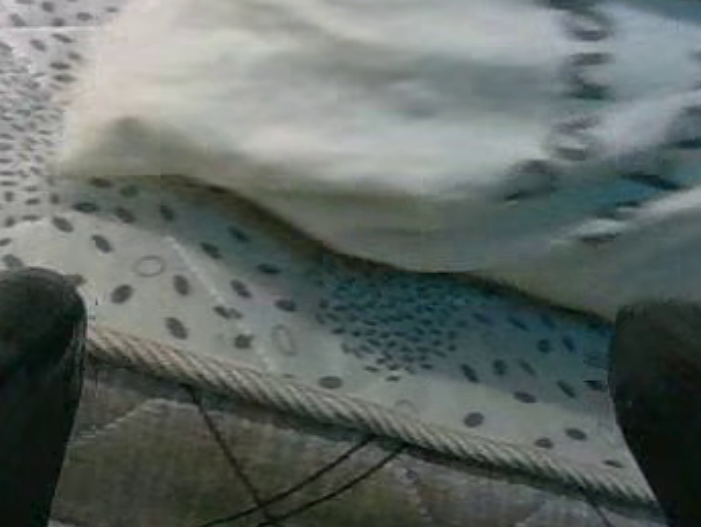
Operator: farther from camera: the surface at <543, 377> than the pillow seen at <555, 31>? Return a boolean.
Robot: true
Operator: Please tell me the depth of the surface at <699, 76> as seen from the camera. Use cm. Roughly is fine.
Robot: 25 centimeters
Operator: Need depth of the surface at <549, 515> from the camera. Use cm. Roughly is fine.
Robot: 29 centimeters
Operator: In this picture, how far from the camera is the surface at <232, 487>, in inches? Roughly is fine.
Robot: 10 inches
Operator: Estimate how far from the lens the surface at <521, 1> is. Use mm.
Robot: 252 millimeters
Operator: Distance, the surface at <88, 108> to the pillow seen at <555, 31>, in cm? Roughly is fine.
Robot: 15 centimeters
